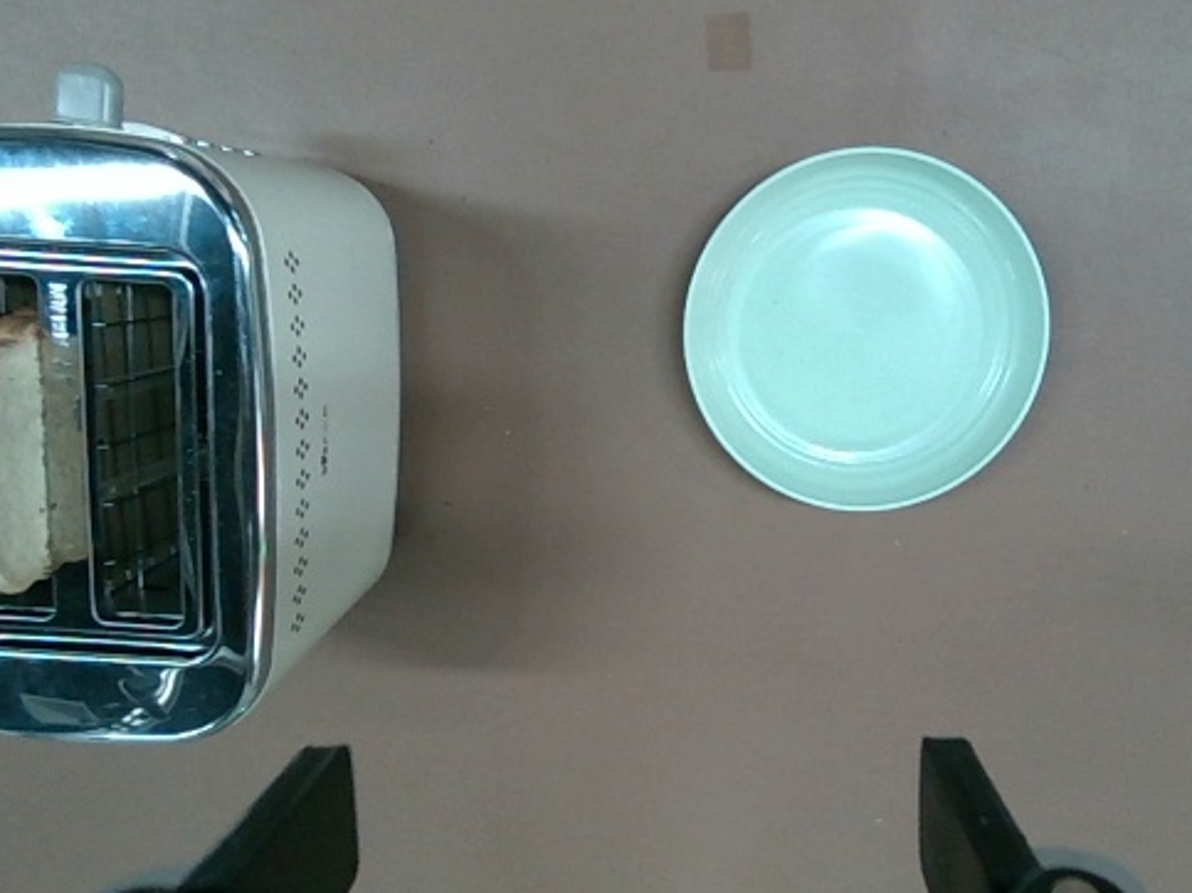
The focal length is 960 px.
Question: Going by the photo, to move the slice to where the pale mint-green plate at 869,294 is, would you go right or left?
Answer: Right.

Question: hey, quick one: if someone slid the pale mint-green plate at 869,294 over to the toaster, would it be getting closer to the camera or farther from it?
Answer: Closer.

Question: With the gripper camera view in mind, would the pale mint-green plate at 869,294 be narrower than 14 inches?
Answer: Yes.

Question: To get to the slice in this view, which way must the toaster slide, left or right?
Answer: Left.

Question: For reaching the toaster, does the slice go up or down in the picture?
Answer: Up.

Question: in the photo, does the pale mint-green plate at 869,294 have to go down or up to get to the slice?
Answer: Down.

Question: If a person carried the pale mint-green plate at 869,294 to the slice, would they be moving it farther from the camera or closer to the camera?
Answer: Closer.

